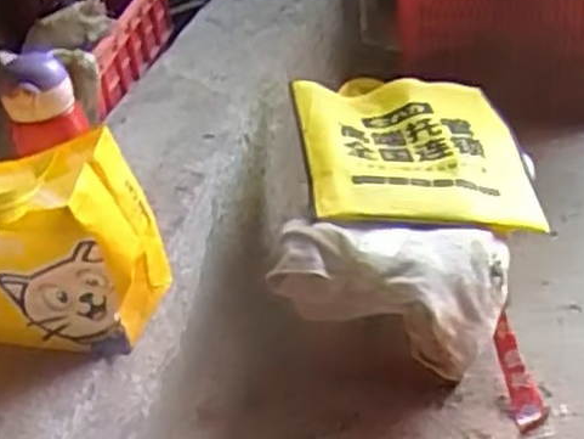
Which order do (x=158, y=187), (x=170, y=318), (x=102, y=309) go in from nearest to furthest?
(x=102, y=309)
(x=170, y=318)
(x=158, y=187)

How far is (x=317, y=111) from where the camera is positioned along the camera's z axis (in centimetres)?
114.5

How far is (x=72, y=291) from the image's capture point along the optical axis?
78.5cm

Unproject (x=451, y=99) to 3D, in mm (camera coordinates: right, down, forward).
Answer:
(232, -175, 1263)

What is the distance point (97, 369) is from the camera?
0.803 metres

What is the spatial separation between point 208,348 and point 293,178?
1.090 feet

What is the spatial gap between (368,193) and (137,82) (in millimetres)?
497

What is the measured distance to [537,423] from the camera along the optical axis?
3.294ft

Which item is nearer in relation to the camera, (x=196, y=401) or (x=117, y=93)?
(x=196, y=401)

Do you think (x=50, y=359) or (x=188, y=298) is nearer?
(x=50, y=359)

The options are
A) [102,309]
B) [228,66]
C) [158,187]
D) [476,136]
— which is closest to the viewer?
[102,309]

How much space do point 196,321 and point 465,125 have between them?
0.456 m

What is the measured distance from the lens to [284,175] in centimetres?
130.1

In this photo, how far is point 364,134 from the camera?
1.172 meters

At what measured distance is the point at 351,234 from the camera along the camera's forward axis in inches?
40.32

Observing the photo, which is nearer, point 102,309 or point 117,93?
point 102,309

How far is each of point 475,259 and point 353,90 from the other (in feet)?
1.417

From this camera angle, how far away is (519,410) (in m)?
1.017

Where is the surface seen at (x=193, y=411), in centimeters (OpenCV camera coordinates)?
(-11.8, 23.1, 104.6)

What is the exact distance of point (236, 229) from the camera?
1.175 metres

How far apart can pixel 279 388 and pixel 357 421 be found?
0.338 feet

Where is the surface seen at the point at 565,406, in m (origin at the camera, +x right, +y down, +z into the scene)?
(0.327, 0.224, 1.023)

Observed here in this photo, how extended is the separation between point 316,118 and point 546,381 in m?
0.442
